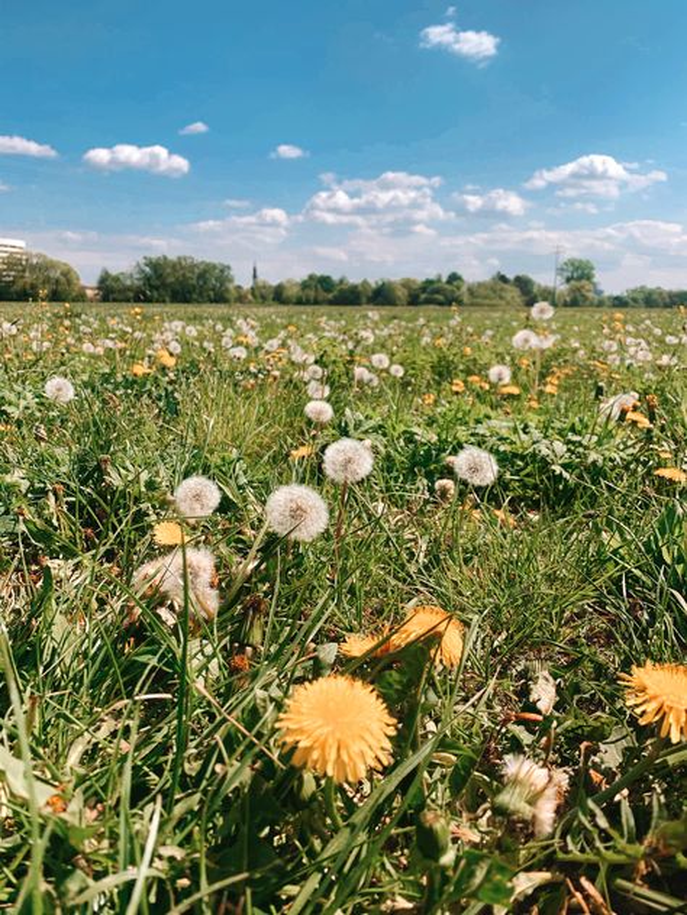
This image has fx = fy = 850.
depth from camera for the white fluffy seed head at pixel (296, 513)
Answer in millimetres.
556mm.

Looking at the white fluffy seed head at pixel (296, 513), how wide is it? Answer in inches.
1.7in.

